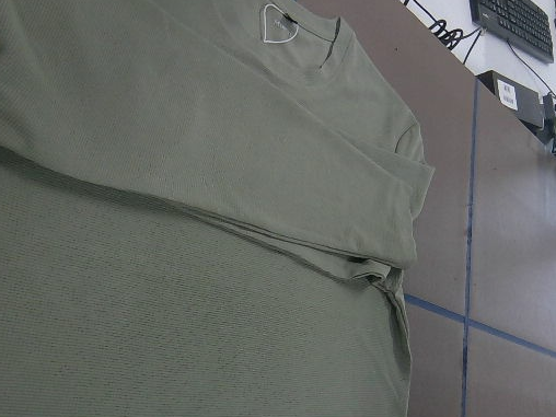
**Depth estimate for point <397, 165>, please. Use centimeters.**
64.1

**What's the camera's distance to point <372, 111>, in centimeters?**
62.7

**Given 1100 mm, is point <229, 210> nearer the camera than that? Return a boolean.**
true

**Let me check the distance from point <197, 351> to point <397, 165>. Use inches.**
14.2

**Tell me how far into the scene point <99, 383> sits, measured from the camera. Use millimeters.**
348

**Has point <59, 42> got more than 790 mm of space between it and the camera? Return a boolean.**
false

